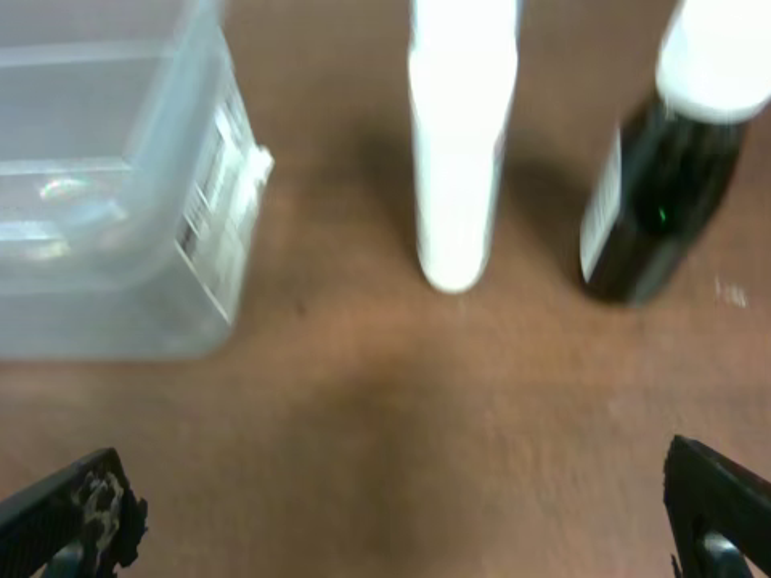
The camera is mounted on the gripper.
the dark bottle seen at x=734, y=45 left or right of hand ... right
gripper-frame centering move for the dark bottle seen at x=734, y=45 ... right 8.5 centimeters, up 7.2 centimeters
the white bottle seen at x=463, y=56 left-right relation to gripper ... right
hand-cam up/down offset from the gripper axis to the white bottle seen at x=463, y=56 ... up 6.9 centimeters
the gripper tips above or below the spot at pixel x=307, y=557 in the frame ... above
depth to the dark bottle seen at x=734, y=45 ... 12.2 centimeters
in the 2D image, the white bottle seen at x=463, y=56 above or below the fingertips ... above
